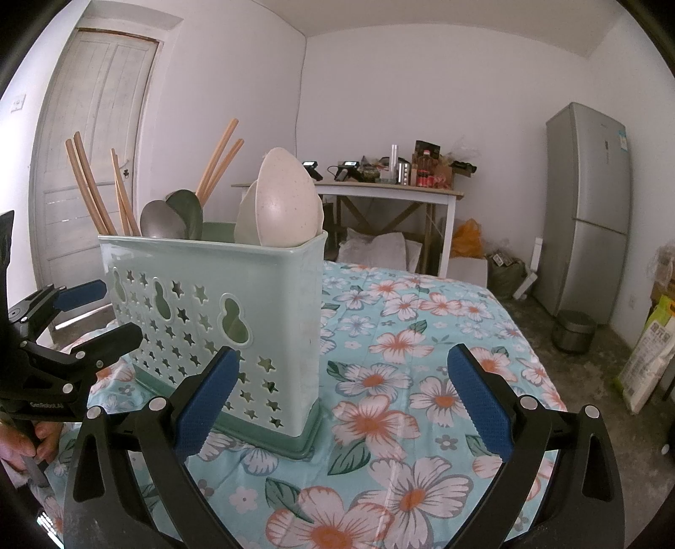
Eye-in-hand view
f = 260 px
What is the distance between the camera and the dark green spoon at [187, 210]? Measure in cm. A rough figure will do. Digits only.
15

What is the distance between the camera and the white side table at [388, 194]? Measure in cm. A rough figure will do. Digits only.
105

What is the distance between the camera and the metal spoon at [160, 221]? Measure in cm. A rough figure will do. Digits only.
14

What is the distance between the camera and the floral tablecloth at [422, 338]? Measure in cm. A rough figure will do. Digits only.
30

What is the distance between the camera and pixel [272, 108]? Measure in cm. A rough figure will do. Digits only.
199

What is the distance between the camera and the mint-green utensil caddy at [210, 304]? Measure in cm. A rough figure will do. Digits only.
12

